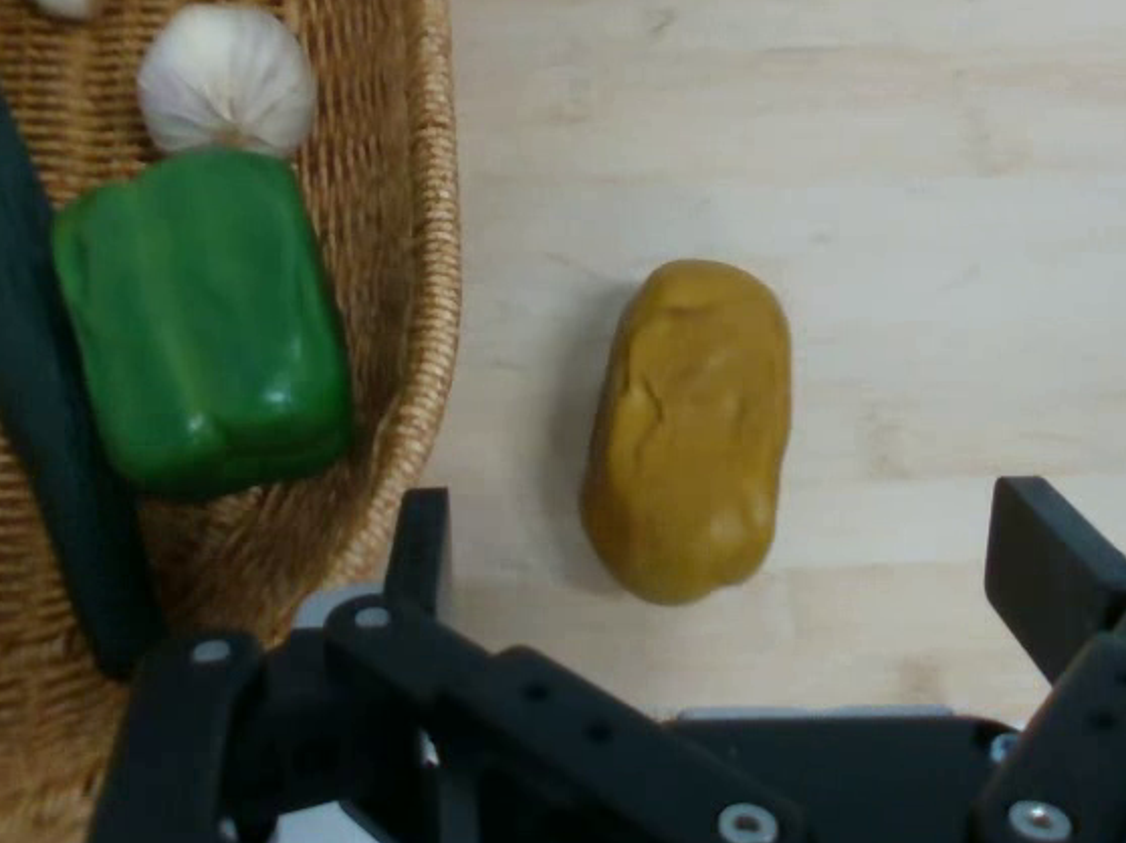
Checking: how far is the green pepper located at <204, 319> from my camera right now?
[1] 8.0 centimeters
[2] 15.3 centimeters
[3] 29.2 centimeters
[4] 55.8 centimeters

[3] 29.2 centimeters

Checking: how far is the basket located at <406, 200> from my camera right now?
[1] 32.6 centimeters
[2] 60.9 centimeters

[1] 32.6 centimeters

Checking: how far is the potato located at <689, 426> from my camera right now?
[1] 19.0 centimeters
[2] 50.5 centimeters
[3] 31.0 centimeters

[3] 31.0 centimeters

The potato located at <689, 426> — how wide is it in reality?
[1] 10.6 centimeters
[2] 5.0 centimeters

[2] 5.0 centimeters

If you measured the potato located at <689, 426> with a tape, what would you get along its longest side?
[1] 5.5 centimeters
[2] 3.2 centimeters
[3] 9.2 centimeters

[3] 9.2 centimeters

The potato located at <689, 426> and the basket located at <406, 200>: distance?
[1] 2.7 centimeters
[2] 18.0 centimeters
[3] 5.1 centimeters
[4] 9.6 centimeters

[4] 9.6 centimeters

